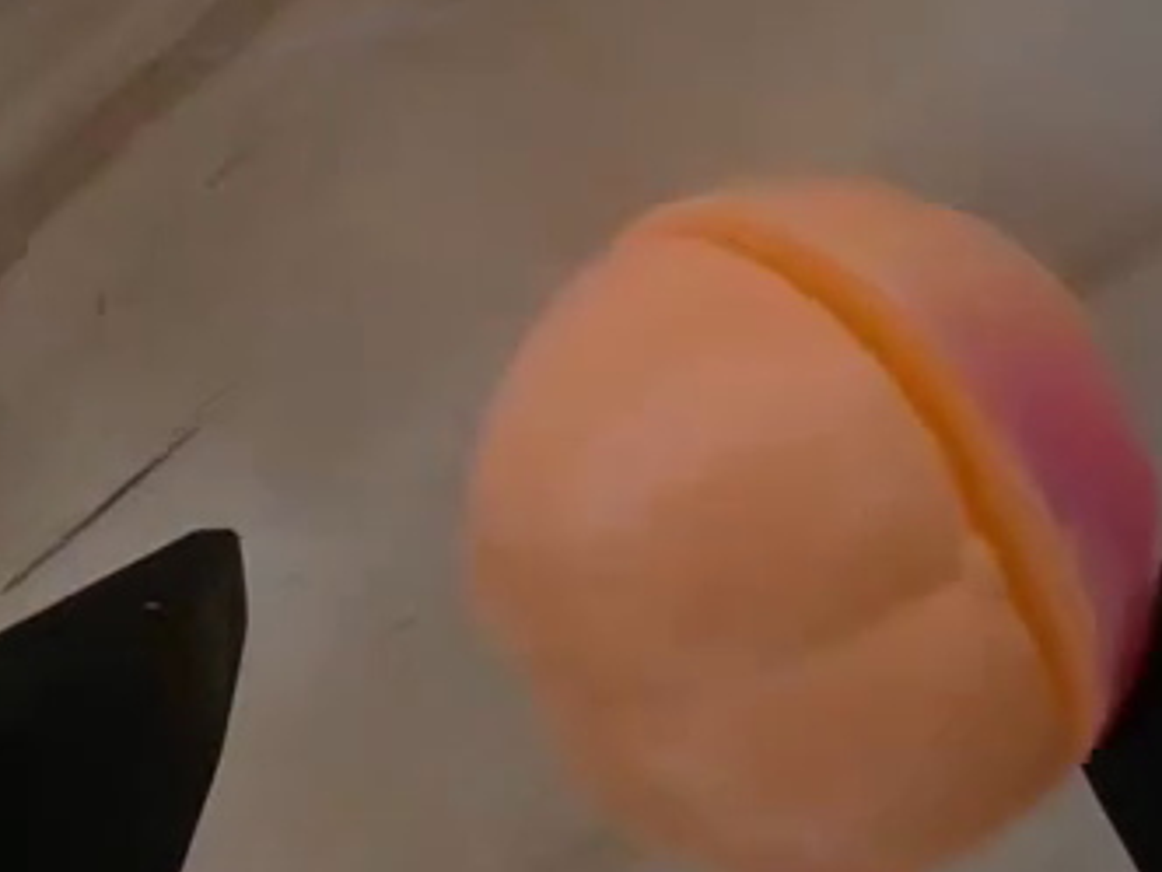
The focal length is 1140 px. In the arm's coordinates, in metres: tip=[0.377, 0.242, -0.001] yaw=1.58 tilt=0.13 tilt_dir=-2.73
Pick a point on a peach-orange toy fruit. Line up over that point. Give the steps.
Peach-orange toy fruit: pixel (817, 555)
Where the gripper would land: (644, 594)
Gap right in the picture ~ 0.011 m
Gap up in the picture ~ 0.015 m
Picture right, in the arm's axes = (cos(yaw), sin(yaw)) = (cos(1.58), sin(1.58)) = (-0.009, 1.000)
Picture up, in the arm's axes = (-sin(yaw), cos(yaw)) = (-1.000, -0.009)
Move = gap right * picture right + gap up * picture up = 0.011 * (-0.009, 1.000) + 0.015 * (-1.000, -0.009) = (-0.015, 0.011) m
Target = tip + move = (0.377, 0.242) + (-0.015, 0.011) = (0.362, 0.253) m
Length of the move = sqrt((-0.015)**2 + 0.011**2) = 0.019 m
Lined up already (within 0.02 m)? 0.019 < 0.02, so yes
